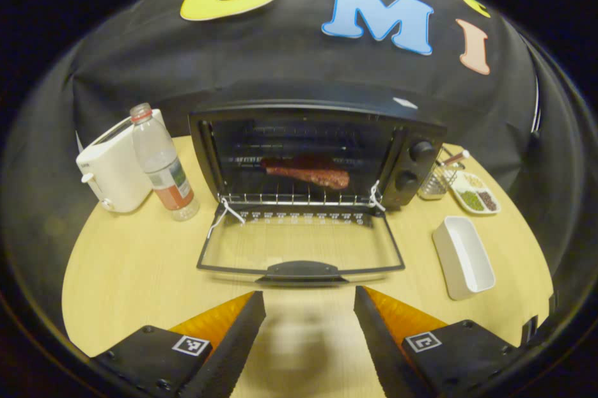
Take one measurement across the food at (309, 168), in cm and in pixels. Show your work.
Physical size ≈ 12.9 cm
Opposite edges: (265, 158), (349, 177)
Size in the image = √((349 - 265)² + (177 - 158)²) = 86 px
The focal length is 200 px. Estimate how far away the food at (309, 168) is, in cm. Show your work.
Distance from the camera = focal length × physical size / size in the image = 200 × 12.9 / 86 = 30.0 cm
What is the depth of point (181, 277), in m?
0.246
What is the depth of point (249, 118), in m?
0.217
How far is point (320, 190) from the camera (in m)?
0.317
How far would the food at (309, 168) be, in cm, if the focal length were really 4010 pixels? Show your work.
Distance from the camera = focal length × physical size / size in the image = 4010 × 12.9 / 86 = 601.5 cm
